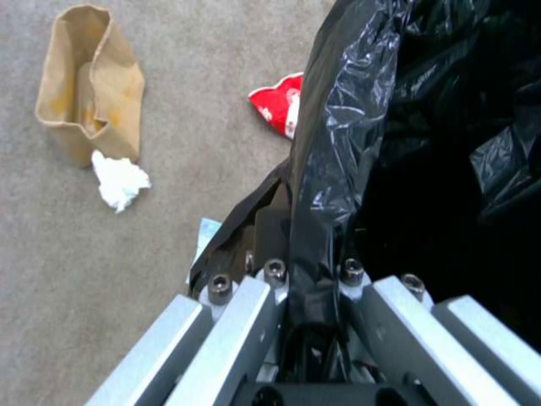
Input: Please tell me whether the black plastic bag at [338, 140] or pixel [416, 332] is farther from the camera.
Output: black plastic bag at [338, 140]
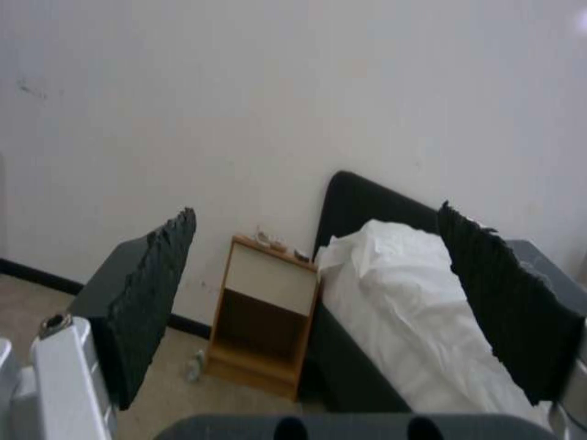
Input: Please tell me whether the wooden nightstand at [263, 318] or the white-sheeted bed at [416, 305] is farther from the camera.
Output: wooden nightstand
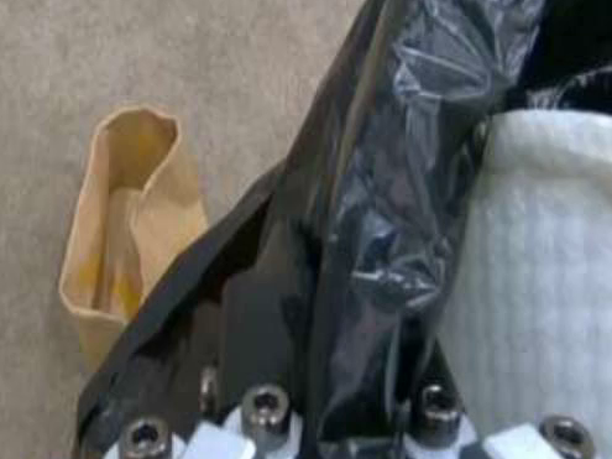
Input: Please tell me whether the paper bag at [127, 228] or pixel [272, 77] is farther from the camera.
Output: pixel [272, 77]
